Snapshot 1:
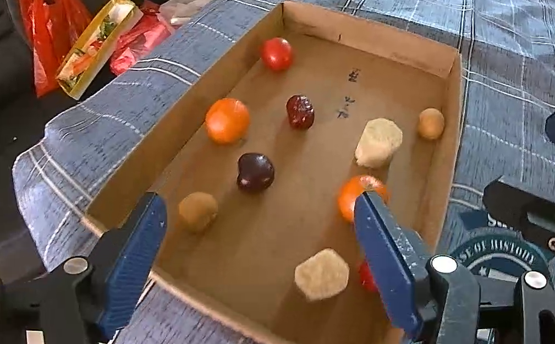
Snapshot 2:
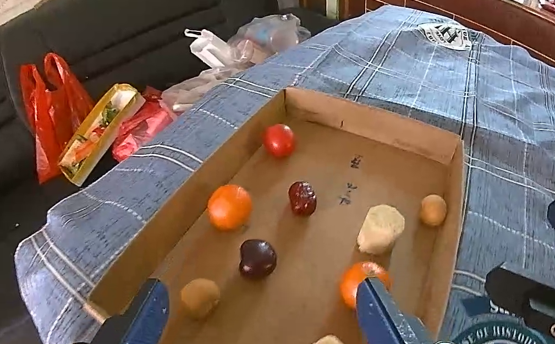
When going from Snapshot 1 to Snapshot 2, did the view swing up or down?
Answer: Up.
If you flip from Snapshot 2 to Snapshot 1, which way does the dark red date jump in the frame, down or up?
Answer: Up.
